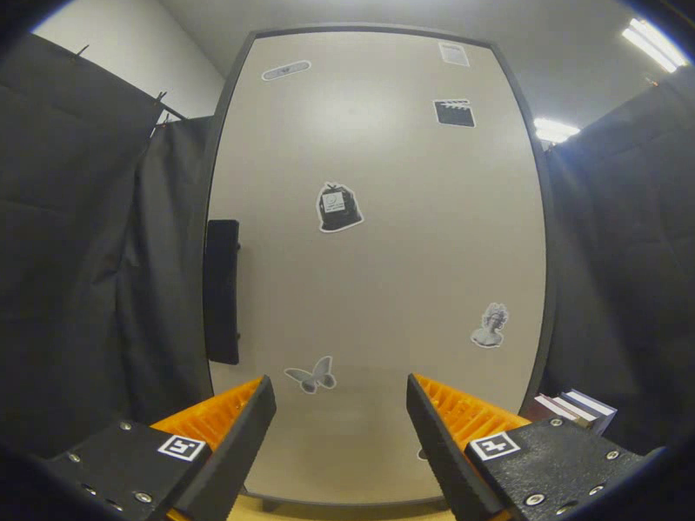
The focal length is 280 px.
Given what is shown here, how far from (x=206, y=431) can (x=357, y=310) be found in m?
0.183

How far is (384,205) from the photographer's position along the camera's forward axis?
0.256 metres

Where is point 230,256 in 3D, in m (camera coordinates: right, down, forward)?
(-0.100, -0.004, 0.229)

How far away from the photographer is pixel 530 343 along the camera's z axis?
0.814 feet

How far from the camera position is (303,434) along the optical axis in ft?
0.800

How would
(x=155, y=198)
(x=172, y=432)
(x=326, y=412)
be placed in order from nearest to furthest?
(x=172, y=432) < (x=326, y=412) < (x=155, y=198)

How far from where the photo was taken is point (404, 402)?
0.808 ft

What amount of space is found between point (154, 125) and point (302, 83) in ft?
4.423

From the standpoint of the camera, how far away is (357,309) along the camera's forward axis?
9.92 inches

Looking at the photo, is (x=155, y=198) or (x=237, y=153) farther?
(x=155, y=198)

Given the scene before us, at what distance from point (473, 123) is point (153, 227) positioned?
1.218 meters

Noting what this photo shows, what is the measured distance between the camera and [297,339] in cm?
25.0

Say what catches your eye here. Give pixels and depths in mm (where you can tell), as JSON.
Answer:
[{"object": "closed cabinet door", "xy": [383, 283], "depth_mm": 253}, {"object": "stacked books", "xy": [578, 406]}]

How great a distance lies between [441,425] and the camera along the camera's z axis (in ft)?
0.294

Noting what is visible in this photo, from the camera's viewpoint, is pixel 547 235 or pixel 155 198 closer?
pixel 547 235

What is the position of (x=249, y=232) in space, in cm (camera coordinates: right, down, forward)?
(-9.2, -3.0, 25.6)

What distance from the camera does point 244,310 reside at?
9.89 inches

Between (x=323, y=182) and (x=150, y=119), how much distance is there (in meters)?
1.436
